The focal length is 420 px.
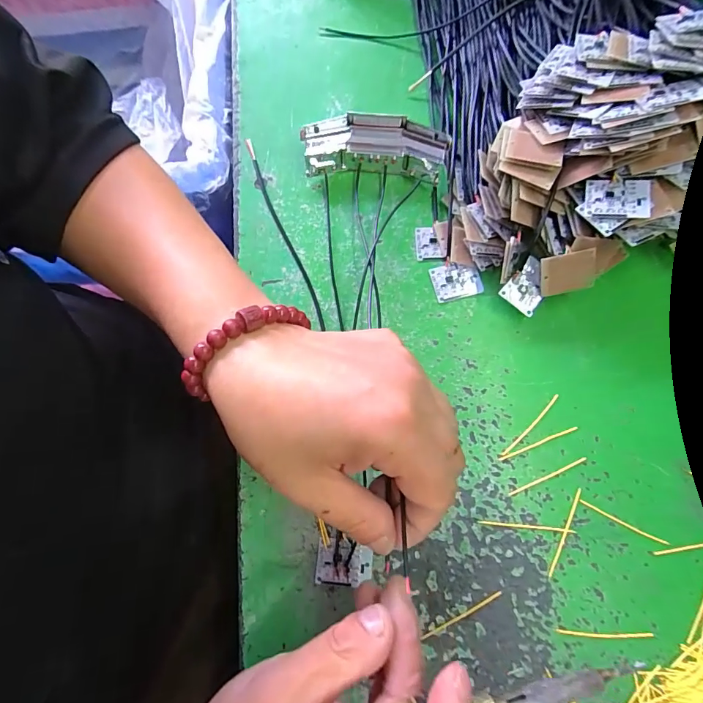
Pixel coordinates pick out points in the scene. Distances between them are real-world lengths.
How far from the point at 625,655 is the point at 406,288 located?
246 mm

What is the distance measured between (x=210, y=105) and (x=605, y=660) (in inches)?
18.20

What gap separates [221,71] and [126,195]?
210mm

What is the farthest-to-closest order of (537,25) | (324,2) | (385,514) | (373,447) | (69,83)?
1. (324,2)
2. (537,25)
3. (69,83)
4. (385,514)
5. (373,447)

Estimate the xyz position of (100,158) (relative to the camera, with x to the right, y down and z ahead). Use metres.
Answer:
(-0.131, -0.101, 0.218)

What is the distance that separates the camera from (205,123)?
33.6cm

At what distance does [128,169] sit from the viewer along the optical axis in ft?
0.73

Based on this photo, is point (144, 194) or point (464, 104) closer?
point (144, 194)

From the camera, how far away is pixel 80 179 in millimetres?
212

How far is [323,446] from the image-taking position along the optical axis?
15.5 centimetres

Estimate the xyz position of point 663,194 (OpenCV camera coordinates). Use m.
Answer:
(0.175, -0.088, 0.234)

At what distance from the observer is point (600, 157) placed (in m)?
0.24

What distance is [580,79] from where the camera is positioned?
0.24 metres

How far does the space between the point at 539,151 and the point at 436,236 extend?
0.08 metres

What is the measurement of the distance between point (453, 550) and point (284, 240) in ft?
0.75

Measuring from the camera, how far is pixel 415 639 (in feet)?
0.55

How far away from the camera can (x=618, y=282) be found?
0.28 metres

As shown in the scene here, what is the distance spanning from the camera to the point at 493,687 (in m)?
0.23

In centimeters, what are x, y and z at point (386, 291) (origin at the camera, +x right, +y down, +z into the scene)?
(2.4, -4.1, 28.5)

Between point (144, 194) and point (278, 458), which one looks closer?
point (278, 458)

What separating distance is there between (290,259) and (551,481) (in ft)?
0.73

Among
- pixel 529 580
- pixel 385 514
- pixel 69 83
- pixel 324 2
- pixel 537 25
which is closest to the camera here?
pixel 385 514

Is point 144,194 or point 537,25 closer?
point 144,194
